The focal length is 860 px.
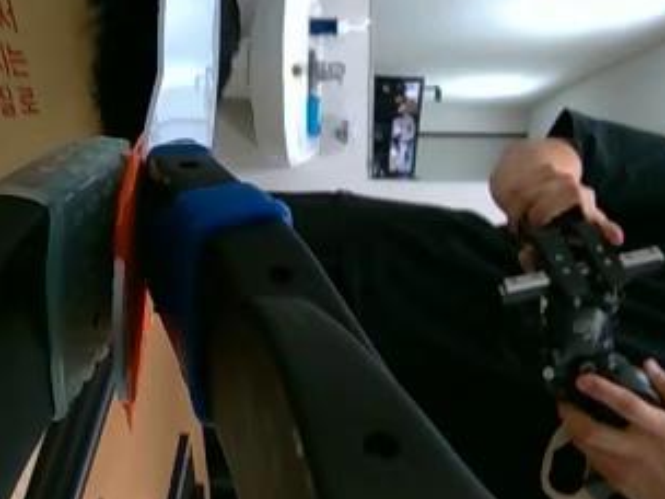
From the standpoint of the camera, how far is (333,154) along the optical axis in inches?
98.98

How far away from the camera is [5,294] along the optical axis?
0.269 ft

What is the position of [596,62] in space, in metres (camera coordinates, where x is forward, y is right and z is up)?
(2.790, 0.831, 0.599)

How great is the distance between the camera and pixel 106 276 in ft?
0.356

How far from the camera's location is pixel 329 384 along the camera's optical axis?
73mm

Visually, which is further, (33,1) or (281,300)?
(33,1)

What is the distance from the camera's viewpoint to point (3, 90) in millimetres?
148

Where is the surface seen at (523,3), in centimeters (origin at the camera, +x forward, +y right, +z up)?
(248.5, 54.8, 71.1)

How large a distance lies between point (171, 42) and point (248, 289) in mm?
62

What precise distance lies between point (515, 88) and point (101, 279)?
9.201 feet

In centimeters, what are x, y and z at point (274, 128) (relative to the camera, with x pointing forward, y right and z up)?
(218.0, -15.0, 31.2)

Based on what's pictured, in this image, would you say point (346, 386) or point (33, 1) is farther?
point (33, 1)

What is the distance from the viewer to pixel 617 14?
2.529 m

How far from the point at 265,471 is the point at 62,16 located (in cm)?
9.0

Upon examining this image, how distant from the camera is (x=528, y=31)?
2.582 m

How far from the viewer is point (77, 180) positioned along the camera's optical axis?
0.096 meters

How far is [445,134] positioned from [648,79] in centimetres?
61.7

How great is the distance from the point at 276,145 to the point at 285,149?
26 millimetres

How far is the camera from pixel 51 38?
139 mm

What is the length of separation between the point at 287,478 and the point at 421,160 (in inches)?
109.17
